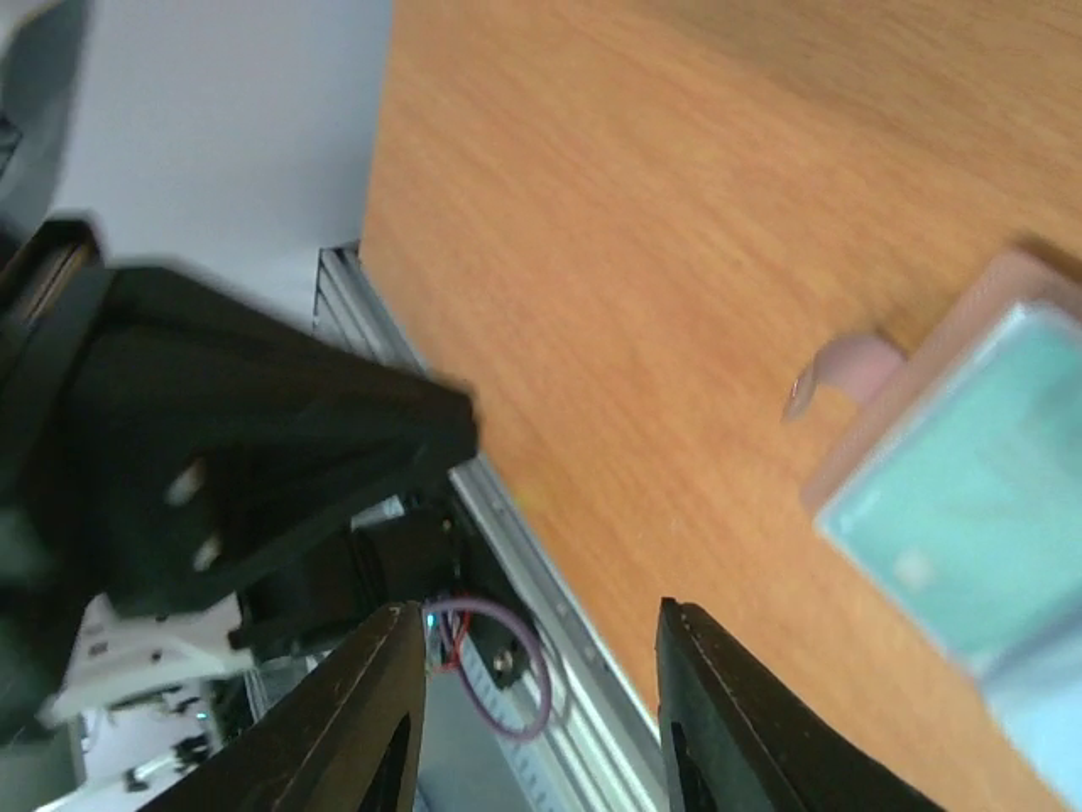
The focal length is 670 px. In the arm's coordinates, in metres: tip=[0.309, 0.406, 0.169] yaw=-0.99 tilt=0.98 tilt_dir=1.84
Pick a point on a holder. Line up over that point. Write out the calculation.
Holder: pixel (998, 459)
Going straight down, the gripper lands at: (985, 467)
Error right in the image: about 0.002 m
Error up in the image: about 0.003 m
Image right, in the arm's axes = (cos(yaw), sin(yaw)) = (cos(-0.99), sin(-0.99)) = (0.549, -0.836)
Image up, in the arm's axes = (-sin(yaw), cos(yaw)) = (0.836, 0.549)
Move = error right * image right + error up * image up = 0.002 * (0.549, -0.836) + 0.003 * (0.836, 0.549) = (0.004, 0.000) m
New position = tip + move = (0.309, 0.406) + (0.004, 0.000) = (0.313, 0.406) m
Length of the move = sqrt(0.004^2 + 0.000^2) = 0.004 m
Already lined up (within 0.02 m)? 0.004 < 0.02, so yes
